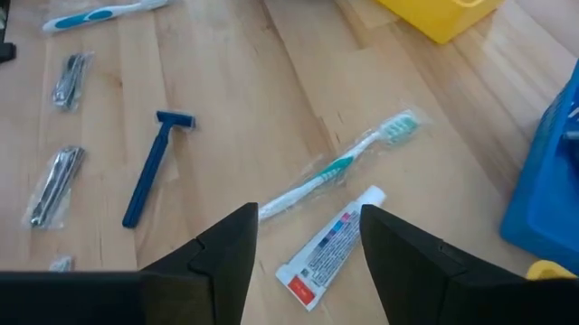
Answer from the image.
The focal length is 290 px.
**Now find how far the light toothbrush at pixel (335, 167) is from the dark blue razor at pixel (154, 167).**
about 16.0 centimeters

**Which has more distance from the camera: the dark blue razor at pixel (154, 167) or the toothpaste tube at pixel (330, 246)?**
the dark blue razor

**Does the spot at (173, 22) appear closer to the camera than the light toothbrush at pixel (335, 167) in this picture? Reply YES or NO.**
NO

